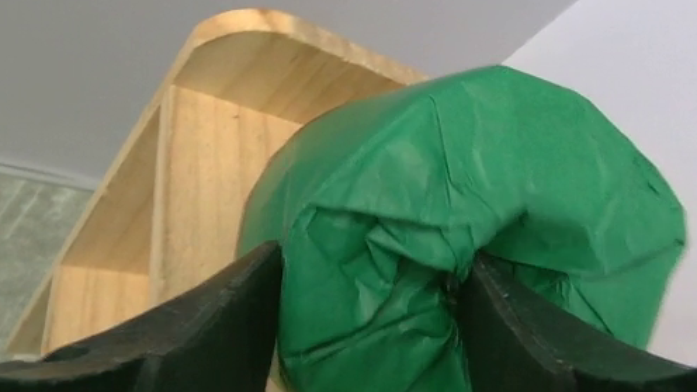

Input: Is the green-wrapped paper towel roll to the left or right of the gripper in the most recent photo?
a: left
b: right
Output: b
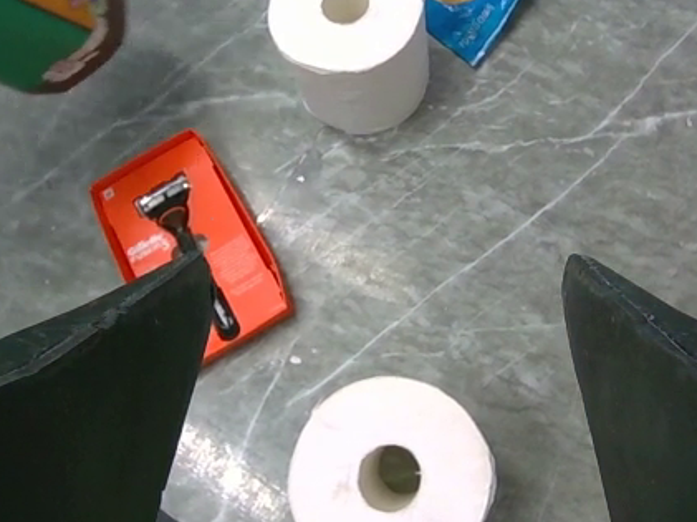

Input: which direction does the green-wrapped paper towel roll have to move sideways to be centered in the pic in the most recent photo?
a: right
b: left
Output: a
